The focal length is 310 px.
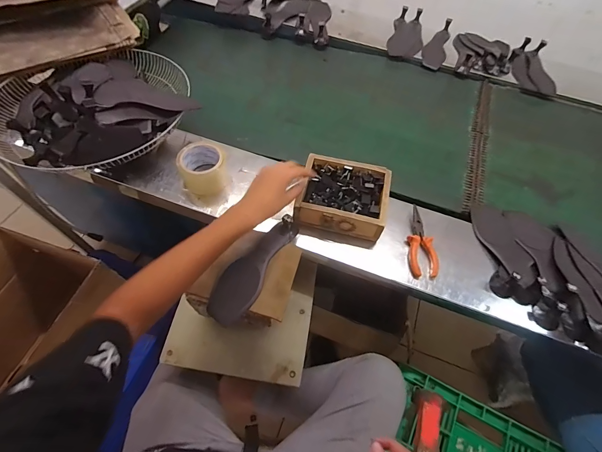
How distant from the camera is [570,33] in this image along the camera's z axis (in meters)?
1.500

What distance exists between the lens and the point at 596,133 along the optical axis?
0.828 metres

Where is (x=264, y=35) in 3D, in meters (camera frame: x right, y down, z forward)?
(-0.127, -0.654, 1.069)

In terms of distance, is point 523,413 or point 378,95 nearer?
point 378,95

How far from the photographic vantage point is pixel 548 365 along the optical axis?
0.751 metres

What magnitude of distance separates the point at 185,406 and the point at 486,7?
2048mm

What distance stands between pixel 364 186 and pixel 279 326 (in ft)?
1.105

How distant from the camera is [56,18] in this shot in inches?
32.42

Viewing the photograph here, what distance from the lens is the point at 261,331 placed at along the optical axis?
25.36 inches

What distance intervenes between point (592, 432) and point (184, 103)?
1076 mm

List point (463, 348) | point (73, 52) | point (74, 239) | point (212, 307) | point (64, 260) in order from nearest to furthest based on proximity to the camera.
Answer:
1. point (212, 307)
2. point (73, 52)
3. point (64, 260)
4. point (74, 239)
5. point (463, 348)

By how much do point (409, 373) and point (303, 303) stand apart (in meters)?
0.309

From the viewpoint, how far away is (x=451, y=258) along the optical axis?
62.8cm

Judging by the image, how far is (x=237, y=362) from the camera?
62.9 centimetres

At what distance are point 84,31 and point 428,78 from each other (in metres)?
0.971

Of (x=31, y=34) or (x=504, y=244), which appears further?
(x=31, y=34)

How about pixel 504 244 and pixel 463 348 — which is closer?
pixel 504 244

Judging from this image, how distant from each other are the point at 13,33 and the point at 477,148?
1.216 metres

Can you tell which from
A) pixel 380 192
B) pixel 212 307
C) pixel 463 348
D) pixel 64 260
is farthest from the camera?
pixel 463 348

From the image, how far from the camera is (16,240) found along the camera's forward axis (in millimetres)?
807

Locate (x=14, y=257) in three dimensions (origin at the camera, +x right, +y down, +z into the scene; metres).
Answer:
(-0.764, 0.084, 0.828)

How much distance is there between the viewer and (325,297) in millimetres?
1302

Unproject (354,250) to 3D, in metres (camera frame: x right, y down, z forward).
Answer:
(0.121, 0.055, 0.703)
